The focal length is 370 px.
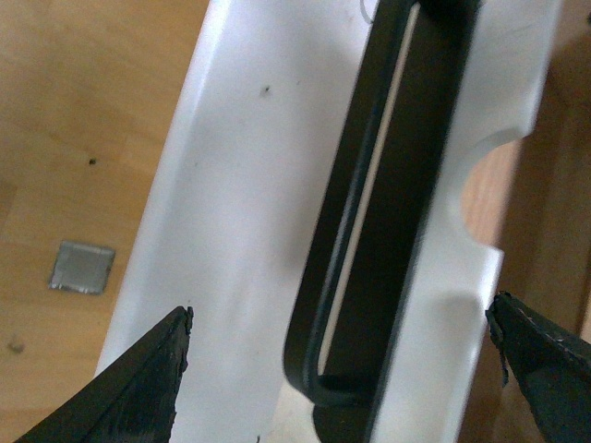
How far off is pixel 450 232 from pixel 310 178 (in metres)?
0.217

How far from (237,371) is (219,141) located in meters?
0.186

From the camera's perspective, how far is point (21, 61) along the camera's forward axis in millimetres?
895

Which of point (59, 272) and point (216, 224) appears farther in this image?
point (59, 272)

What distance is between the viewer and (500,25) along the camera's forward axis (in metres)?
0.125

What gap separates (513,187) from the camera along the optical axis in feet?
0.863

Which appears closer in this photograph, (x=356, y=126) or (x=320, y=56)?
(x=356, y=126)

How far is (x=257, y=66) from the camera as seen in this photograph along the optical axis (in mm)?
285

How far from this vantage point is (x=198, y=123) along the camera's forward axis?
26.2 centimetres

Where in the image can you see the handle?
[388, 185]

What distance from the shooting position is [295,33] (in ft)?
0.993

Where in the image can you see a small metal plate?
[81, 268]

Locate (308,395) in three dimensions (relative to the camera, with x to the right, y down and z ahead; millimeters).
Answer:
(4, 56, 122)

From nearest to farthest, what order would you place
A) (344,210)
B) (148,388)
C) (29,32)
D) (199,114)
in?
(148,388) < (344,210) < (199,114) < (29,32)

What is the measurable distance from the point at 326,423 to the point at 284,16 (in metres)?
0.292

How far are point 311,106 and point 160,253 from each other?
176 mm

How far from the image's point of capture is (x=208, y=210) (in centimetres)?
27.3

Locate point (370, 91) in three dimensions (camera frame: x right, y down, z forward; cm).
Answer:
(2.6, -4.6, 12.6)

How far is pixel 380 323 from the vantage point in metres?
0.123
